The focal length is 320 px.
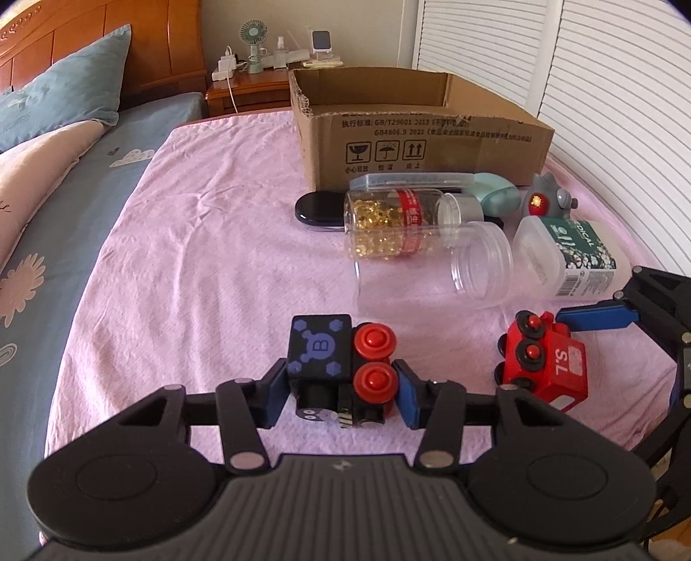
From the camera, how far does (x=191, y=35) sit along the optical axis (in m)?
0.73

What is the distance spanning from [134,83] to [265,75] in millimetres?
491

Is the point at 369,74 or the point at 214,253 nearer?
the point at 214,253

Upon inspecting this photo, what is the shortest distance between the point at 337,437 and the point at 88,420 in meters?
0.15

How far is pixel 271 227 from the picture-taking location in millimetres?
246

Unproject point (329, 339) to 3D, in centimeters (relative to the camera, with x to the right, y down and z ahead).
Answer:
(-0.5, 2.2, 14.3)

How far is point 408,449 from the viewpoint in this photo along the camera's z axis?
0.14 meters

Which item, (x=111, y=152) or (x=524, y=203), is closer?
(x=524, y=203)

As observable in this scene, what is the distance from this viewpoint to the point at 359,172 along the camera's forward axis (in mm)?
258

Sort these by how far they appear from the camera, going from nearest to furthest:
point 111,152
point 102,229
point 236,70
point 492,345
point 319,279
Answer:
point 492,345, point 319,279, point 102,229, point 111,152, point 236,70

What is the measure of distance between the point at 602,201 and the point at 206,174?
2.221 ft

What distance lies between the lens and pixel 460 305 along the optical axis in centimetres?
20.0

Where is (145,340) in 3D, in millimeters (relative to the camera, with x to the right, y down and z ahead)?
(-125, 32, 176)

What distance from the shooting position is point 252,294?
7.99 inches

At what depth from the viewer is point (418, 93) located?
1.413ft

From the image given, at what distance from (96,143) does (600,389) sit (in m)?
1.06

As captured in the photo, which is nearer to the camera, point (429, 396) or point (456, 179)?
point (429, 396)

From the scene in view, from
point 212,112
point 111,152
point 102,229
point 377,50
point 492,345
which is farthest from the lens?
point 377,50

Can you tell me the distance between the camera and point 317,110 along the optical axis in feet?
1.33

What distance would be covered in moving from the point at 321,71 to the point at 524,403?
0.47 m

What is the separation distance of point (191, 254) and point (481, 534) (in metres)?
0.24

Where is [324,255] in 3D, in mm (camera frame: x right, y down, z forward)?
(-12, -25, 227)

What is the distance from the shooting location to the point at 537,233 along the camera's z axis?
0.647 feet
